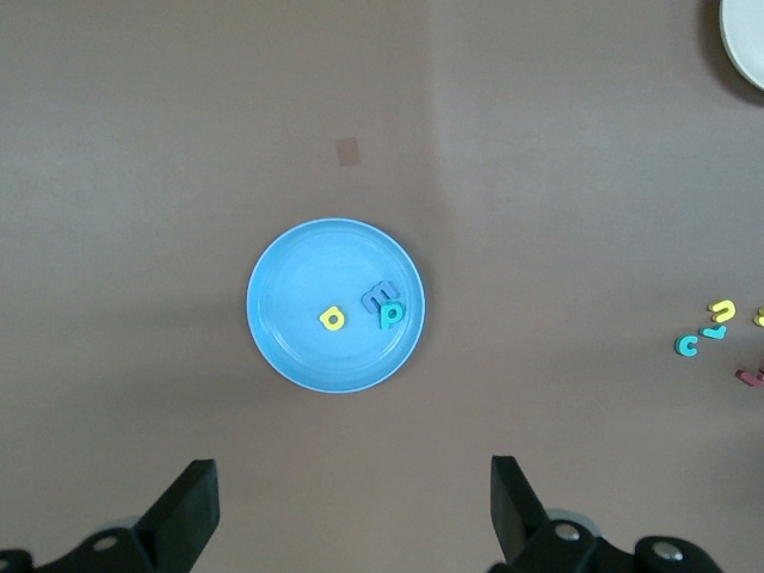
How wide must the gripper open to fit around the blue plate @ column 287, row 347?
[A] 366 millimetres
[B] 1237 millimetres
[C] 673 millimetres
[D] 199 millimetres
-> D
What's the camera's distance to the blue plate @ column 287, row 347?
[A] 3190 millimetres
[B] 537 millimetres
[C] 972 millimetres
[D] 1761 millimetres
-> B
